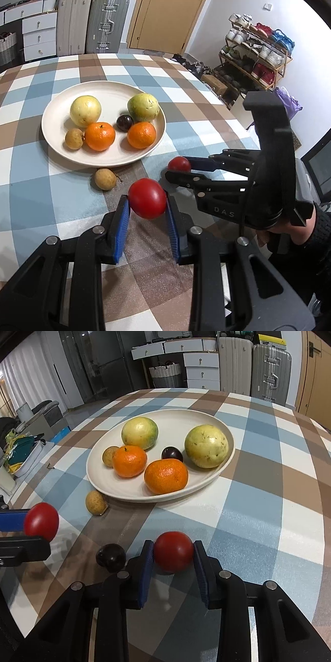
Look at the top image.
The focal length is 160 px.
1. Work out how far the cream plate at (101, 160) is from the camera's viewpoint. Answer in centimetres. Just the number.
19.7
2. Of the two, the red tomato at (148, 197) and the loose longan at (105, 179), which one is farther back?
loose longan
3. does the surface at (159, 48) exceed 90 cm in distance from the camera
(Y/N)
Y
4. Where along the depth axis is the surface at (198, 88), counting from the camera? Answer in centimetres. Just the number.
44.2
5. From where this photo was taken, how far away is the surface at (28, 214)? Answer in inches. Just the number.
4.9
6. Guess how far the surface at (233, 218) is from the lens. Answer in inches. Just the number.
5.2
